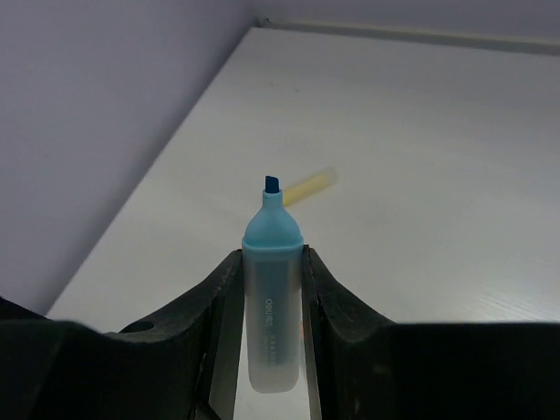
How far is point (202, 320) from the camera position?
0.267ft

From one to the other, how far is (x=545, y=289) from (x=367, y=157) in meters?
0.253

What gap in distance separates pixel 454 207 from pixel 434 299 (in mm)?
114

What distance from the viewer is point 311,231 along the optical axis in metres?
0.463

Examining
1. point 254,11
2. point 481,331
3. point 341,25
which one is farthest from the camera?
point 254,11

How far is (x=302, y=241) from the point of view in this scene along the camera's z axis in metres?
0.143

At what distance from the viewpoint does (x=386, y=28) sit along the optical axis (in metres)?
0.618

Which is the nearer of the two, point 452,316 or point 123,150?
point 452,316

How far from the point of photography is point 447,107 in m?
0.490

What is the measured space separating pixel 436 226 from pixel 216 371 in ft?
1.274

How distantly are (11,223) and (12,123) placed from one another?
0.445ft

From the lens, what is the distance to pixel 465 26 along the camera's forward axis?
546 mm

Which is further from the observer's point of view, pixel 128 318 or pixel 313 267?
pixel 128 318

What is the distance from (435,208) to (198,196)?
0.334 m

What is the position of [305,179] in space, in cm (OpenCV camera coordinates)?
(3.6, -4.3, 50.5)

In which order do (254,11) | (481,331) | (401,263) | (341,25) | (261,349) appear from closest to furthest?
(481,331) → (261,349) → (401,263) → (341,25) → (254,11)

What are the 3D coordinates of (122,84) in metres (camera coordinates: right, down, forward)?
(-0.243, -0.194, 0.558)

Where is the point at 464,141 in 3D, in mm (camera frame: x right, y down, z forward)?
(237, -88, 456)

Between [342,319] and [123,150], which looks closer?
[342,319]

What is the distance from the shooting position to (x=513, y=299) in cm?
35.6

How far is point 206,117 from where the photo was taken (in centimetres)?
63.2

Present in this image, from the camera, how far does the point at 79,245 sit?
58.5cm

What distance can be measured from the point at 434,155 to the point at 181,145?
1.322 feet
